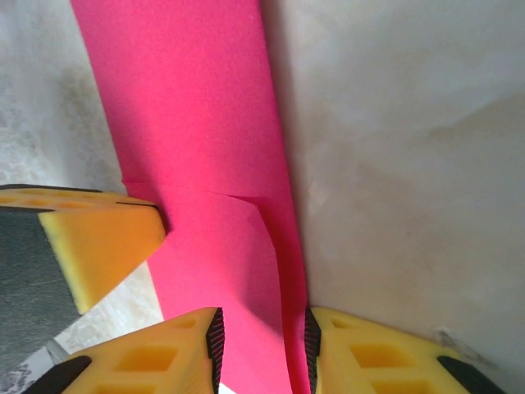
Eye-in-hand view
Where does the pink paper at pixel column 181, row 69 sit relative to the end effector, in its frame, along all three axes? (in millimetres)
left by 24, then up by 66, then forward by 32
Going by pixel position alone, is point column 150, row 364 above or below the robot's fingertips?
below
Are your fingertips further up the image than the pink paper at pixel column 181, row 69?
no
